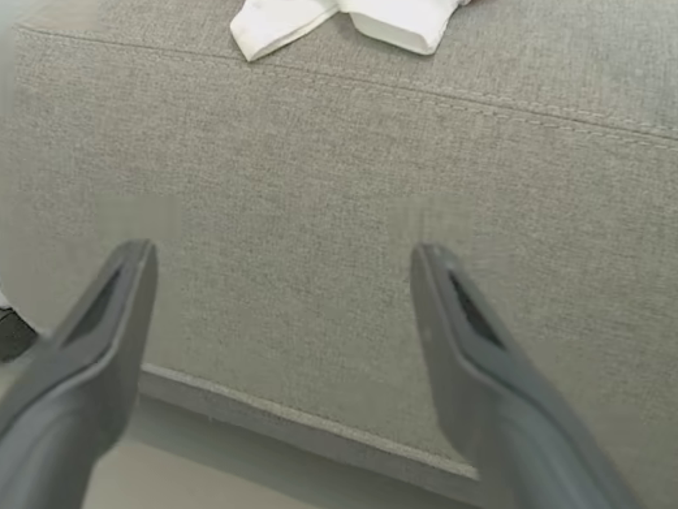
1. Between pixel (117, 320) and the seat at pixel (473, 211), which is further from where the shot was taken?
Farther: the seat at pixel (473, 211)
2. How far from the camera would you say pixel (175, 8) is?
31.8 centimetres or so.
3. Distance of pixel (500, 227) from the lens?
I'd estimate 28.2 centimetres.
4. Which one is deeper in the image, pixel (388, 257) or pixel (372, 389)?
Pixel (372, 389) is the farther one.
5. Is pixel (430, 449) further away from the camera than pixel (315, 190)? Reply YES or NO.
YES
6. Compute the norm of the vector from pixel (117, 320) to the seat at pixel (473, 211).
~21.2 centimetres
